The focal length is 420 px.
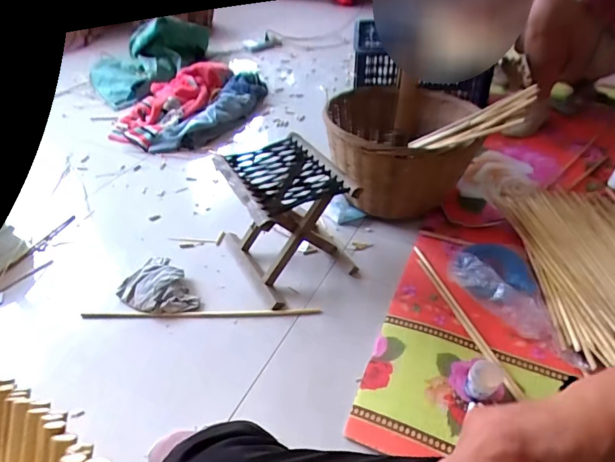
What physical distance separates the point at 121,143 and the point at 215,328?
2.646 feet

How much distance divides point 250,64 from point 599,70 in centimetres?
140.9

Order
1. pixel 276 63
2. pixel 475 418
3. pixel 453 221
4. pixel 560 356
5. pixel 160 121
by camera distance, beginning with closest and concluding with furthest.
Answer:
pixel 475 418 < pixel 560 356 < pixel 453 221 < pixel 160 121 < pixel 276 63

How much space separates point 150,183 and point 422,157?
0.787 m

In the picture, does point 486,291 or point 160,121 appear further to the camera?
point 160,121

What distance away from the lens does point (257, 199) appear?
2.640 feet

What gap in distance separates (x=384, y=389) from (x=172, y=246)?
0.612 meters

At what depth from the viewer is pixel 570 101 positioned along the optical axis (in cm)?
171.3

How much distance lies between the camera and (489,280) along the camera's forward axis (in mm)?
868

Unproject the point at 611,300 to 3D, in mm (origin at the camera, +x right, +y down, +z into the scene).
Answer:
(632, 145, 883)

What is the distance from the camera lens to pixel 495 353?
32.21 inches

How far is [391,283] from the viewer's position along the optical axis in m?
1.013

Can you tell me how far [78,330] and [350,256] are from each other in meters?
0.621

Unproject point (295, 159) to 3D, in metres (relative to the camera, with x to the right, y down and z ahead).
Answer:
(-0.027, -0.154, 0.915)

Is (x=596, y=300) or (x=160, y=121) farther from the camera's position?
(x=160, y=121)

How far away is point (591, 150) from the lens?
4.478 ft

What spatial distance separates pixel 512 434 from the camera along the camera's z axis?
9.63 inches

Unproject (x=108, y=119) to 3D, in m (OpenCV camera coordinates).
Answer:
(-0.699, -0.390, 1.491)

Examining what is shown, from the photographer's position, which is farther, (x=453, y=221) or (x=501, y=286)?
(x=453, y=221)

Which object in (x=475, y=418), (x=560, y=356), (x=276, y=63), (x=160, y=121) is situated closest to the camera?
(x=475, y=418)

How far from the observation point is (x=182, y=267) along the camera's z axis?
1.007 metres

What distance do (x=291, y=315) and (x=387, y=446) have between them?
319 millimetres

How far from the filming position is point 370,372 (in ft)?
2.631
